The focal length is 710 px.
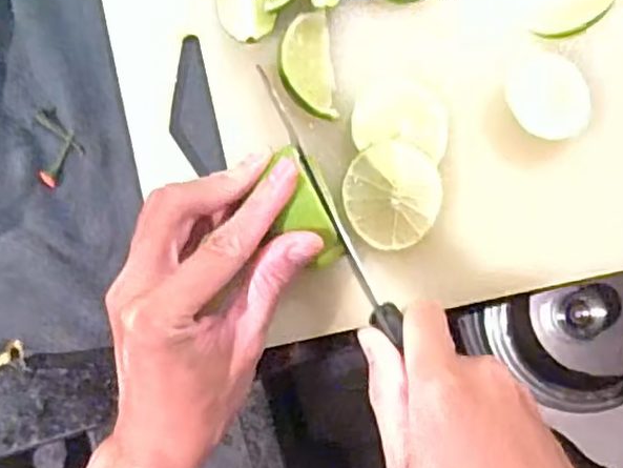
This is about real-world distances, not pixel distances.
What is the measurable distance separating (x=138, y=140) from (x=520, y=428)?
232mm

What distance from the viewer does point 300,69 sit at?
354mm

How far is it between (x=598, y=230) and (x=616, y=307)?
21.13 inches

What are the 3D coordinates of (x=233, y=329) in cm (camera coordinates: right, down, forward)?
(-3.5, 4.4, 32.2)

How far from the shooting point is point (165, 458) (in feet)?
1.046

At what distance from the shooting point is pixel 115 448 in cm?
33.0

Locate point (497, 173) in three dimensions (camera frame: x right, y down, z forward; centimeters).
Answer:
(9.5, -3.1, 36.0)

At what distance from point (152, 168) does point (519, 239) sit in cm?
19.3

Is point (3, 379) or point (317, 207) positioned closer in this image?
point (317, 207)

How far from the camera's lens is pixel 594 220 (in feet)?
1.207

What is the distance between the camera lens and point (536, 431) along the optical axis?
0.897 ft

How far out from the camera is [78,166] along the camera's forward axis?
37.0 cm

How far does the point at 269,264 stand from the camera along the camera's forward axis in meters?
0.317

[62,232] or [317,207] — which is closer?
[317,207]

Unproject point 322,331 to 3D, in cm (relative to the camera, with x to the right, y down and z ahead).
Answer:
(0.5, 5.0, 36.0)

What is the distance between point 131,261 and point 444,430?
0.495 ft

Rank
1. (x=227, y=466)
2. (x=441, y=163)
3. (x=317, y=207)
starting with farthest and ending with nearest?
(x=227, y=466), (x=441, y=163), (x=317, y=207)

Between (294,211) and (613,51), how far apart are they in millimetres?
187

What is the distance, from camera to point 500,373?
287 millimetres

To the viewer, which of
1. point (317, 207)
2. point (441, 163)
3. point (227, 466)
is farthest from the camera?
point (227, 466)

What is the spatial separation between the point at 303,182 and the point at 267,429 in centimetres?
45.7

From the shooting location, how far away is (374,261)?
361 mm

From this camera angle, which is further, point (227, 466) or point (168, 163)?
point (227, 466)
